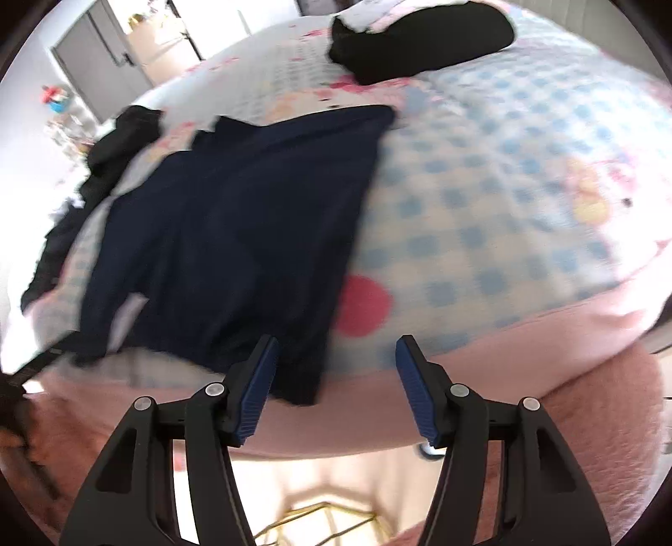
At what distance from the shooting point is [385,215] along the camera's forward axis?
0.155 metres

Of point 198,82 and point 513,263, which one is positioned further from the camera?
point 198,82

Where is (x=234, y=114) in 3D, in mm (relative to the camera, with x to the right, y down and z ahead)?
(-160, -251, 331)

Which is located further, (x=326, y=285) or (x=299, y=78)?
(x=299, y=78)

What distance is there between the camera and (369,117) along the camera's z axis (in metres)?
0.214

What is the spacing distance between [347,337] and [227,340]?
0.073m

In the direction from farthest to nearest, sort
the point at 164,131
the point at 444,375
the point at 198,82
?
the point at 198,82 > the point at 164,131 > the point at 444,375

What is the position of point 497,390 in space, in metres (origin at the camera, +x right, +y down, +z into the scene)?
(0.084, 0.061, 0.104)

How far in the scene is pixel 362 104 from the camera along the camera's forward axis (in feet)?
0.818

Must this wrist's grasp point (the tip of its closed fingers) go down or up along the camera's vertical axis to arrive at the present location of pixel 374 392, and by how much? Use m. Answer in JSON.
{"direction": "down", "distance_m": 0.023}

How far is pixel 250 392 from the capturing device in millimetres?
73

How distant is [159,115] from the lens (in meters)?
0.494

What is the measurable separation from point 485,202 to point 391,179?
65mm

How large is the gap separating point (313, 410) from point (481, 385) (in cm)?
8.9

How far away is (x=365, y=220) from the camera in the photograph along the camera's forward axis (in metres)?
0.157

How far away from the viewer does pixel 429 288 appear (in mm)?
130

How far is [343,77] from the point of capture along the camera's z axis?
0.314 meters

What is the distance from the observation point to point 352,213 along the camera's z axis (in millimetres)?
161

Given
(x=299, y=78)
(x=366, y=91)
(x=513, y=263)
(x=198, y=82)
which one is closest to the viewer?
(x=513, y=263)

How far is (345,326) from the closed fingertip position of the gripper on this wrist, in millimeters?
12

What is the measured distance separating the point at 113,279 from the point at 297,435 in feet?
0.813

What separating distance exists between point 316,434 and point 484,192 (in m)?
0.176

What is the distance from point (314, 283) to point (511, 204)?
13.4 cm

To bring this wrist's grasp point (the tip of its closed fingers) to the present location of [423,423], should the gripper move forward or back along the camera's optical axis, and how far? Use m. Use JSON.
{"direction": "back", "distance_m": 0.060}

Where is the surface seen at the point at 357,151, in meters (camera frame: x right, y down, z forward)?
(0.018, -0.097, 0.189)

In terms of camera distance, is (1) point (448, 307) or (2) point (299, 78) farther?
(2) point (299, 78)

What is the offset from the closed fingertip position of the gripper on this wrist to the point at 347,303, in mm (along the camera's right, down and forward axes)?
(6, -20, 11)
